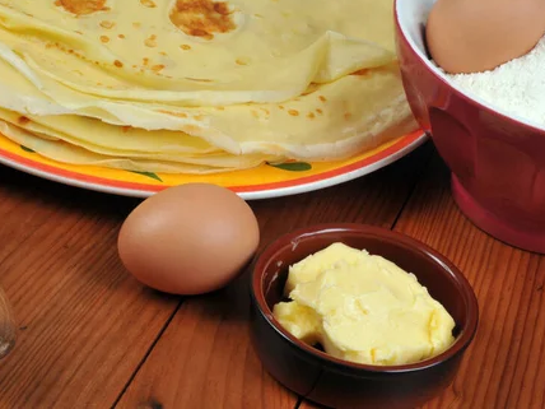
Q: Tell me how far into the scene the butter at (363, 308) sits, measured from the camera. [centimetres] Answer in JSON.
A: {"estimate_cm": 54.0}
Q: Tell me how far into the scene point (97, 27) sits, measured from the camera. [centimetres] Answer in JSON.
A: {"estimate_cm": 69.7}
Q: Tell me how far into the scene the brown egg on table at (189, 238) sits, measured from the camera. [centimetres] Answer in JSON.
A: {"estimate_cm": 56.3}
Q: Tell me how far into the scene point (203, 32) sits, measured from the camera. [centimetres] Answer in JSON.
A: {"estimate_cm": 70.7}
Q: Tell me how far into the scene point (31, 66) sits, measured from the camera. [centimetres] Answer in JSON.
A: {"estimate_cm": 64.7}
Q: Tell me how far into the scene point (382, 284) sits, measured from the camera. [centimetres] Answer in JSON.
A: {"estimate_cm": 55.4}
